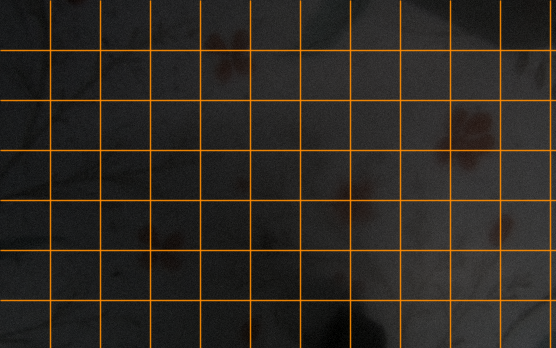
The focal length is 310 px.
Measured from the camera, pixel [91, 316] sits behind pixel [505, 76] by 2.0 cm.
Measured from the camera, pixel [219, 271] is 9.4 cm away.
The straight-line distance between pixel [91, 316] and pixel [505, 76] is 13.8 cm.
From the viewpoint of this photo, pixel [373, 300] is 9.2 cm away.
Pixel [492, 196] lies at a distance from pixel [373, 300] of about 4.7 cm.
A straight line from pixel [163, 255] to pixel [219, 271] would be 1.7 cm long.
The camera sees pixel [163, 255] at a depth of 9.5 cm.
